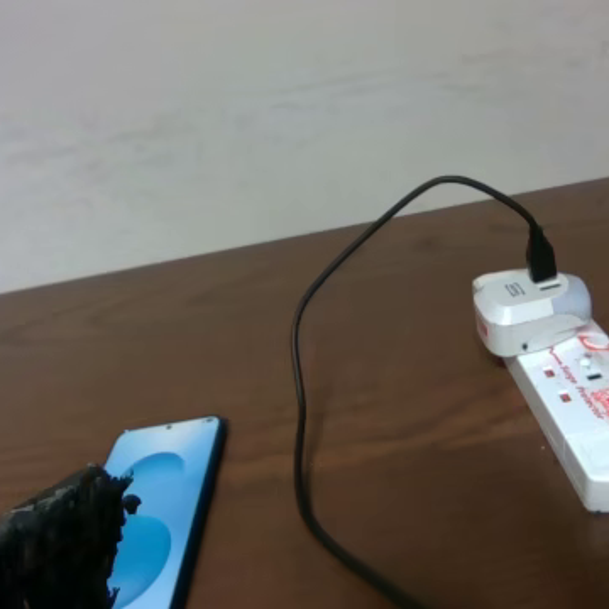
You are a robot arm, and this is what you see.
Distance the end effector must still advance to come level with the phone, in millimeters? 193 millimetres
How far to the left or right of where the gripper is pointing is the phone, in millimeters? left 126 millimetres
